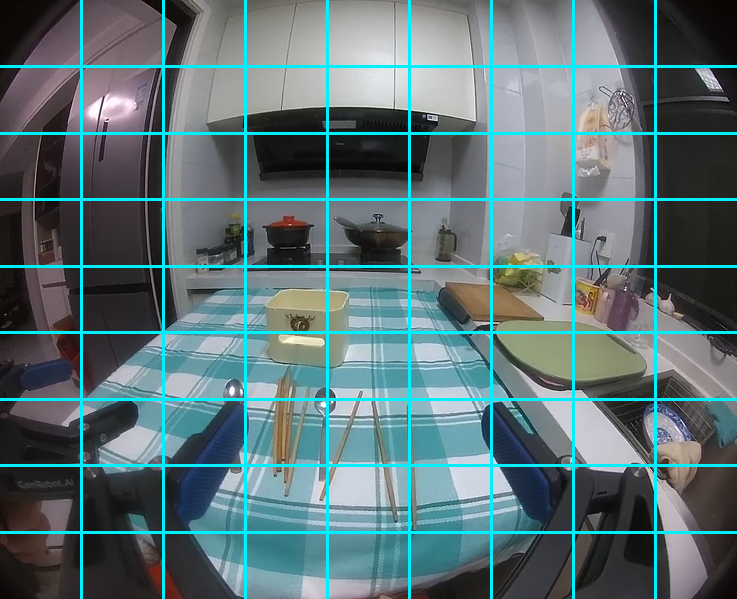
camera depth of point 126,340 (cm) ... 105.9
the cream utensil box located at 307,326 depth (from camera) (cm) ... 53.5
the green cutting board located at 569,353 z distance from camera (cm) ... 47.1
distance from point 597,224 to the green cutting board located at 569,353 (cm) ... 65.4
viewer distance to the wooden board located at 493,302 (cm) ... 75.4
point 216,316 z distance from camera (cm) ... 79.4
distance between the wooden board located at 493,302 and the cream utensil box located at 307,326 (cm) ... 53.1
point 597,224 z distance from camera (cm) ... 73.0
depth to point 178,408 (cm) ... 39.9
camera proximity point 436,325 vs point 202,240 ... point 436,325
